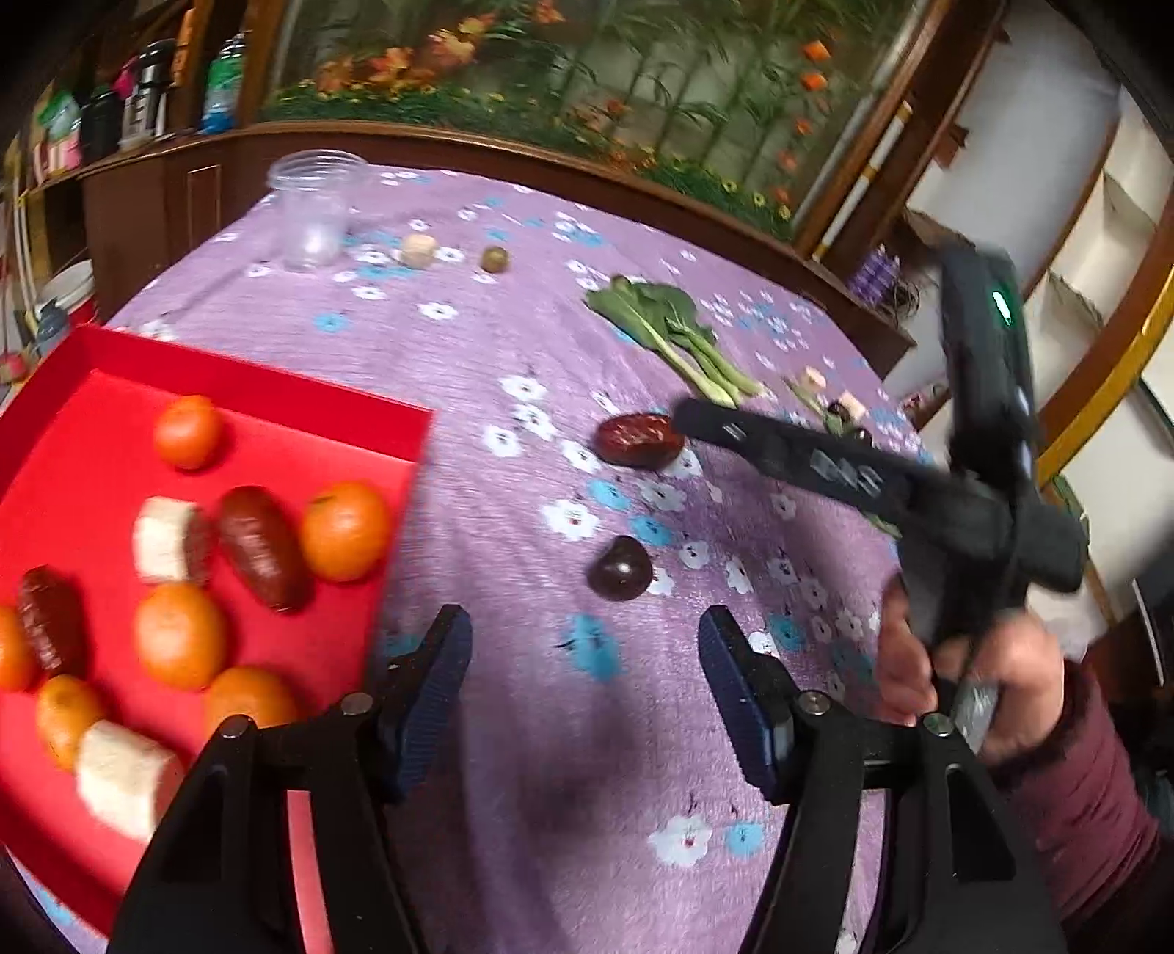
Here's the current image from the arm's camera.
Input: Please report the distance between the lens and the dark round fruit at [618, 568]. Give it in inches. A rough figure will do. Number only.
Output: 7
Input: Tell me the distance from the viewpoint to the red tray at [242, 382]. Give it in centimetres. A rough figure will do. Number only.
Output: 15
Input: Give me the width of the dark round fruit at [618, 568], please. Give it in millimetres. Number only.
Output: 25
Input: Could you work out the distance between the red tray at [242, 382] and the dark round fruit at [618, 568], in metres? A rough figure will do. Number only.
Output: 0.19
